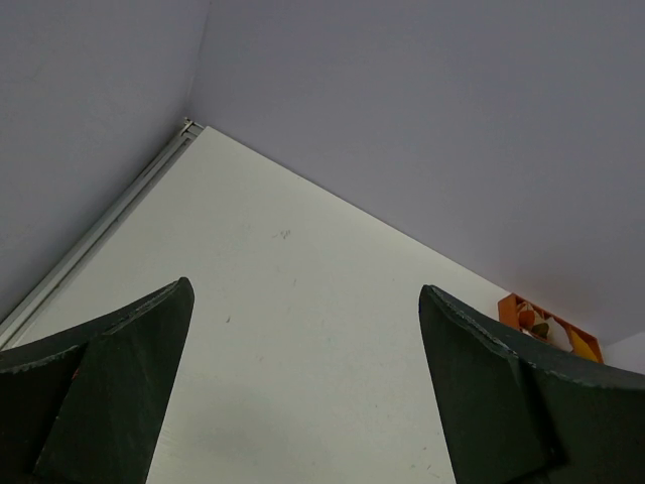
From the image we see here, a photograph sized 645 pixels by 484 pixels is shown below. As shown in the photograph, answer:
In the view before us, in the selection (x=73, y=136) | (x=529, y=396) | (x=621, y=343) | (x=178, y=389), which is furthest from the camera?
(x=621, y=343)

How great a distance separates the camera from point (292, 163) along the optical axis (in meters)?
0.858

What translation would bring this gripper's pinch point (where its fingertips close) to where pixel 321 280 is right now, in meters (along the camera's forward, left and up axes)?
(0.591, -0.008, -0.050)

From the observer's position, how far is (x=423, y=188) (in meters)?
0.815

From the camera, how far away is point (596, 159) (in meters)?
0.681

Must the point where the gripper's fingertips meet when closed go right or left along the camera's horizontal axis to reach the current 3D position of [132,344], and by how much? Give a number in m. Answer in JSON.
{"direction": "left", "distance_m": 0.043}

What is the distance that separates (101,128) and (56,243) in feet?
0.567

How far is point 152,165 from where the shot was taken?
2.409 feet

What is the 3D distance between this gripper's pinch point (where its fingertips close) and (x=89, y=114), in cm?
45.8

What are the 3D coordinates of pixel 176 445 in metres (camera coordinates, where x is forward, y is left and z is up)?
(0.495, 0.182, -0.254)

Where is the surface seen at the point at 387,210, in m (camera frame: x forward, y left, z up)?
(0.881, -0.148, 0.077)

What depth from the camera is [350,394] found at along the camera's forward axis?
63.7cm

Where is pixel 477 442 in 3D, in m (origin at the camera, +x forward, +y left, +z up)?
(0.095, -0.038, -0.048)

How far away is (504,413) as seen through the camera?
8.1 centimetres

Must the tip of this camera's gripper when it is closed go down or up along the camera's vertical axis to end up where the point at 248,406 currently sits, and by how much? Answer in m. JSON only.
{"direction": "down", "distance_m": 0.213}

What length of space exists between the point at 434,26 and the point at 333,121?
9.49 inches

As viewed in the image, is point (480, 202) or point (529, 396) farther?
point (480, 202)

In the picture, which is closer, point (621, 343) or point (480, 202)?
point (480, 202)

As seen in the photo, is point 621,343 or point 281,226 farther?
point 621,343

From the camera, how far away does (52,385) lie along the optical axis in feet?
0.239

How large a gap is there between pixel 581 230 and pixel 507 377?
86.5 centimetres

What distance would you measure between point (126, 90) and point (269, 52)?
0.892 feet

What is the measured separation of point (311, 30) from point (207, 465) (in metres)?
0.666

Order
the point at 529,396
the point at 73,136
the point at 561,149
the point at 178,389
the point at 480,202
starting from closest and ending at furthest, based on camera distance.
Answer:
the point at 529,396, the point at 73,136, the point at 178,389, the point at 561,149, the point at 480,202

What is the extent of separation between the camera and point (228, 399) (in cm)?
55.2

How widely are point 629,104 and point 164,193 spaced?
2.536 feet

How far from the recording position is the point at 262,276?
27.15 inches
